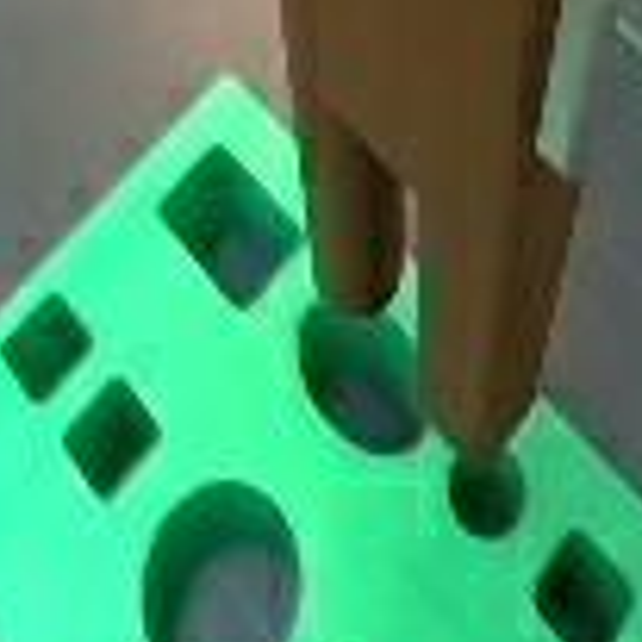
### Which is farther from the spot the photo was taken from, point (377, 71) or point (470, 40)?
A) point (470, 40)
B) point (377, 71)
B

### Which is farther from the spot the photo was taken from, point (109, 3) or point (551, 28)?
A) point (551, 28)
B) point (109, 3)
B

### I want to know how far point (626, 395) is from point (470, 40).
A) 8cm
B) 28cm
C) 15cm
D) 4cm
B

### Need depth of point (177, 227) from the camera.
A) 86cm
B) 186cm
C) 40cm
C

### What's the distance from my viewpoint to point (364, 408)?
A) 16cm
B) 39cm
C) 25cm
B

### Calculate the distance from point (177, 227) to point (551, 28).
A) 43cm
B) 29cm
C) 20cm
B

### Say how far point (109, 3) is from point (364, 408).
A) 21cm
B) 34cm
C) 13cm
A

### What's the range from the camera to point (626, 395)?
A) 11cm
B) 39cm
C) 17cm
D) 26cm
B

